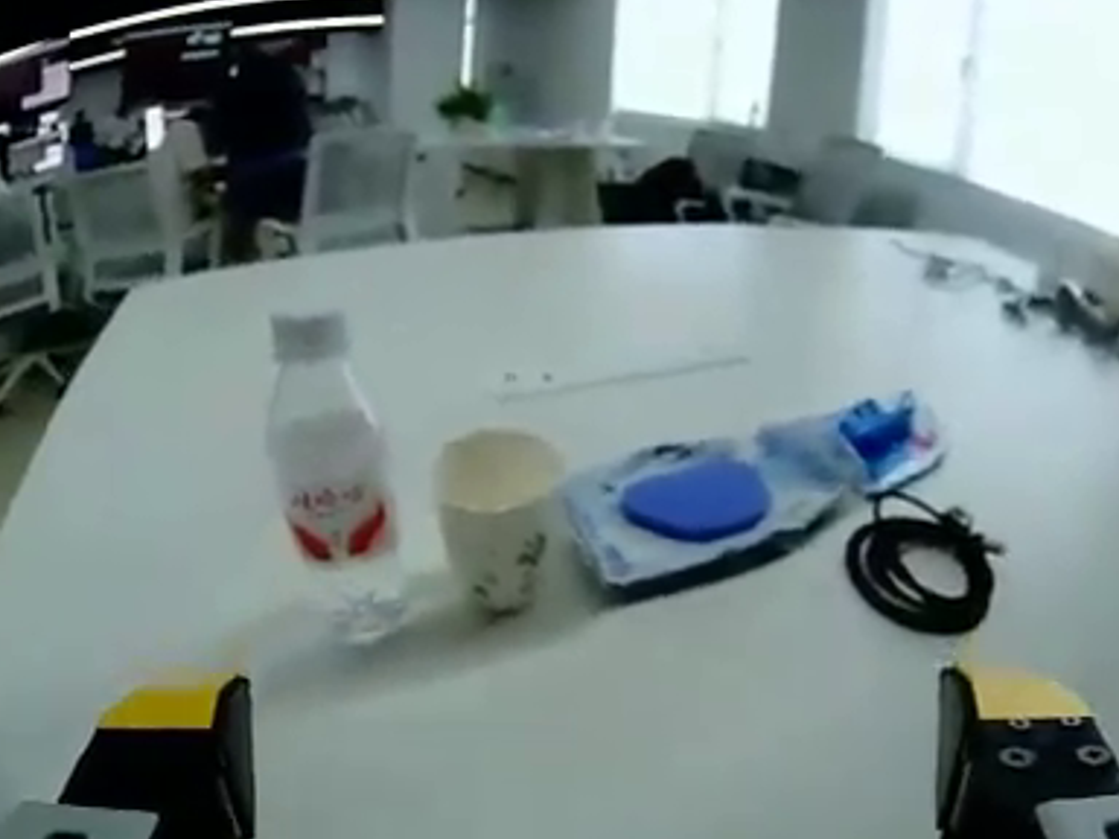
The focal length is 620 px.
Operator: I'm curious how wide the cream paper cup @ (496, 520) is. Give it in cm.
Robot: 5.4 centimetres
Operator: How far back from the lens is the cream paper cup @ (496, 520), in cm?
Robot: 28.3 centimetres
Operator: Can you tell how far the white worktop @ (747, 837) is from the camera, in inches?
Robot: 8.4 inches
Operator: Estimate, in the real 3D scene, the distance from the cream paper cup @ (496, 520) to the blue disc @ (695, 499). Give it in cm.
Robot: 16.8 centimetres
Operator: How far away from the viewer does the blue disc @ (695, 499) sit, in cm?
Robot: 40.5 centimetres
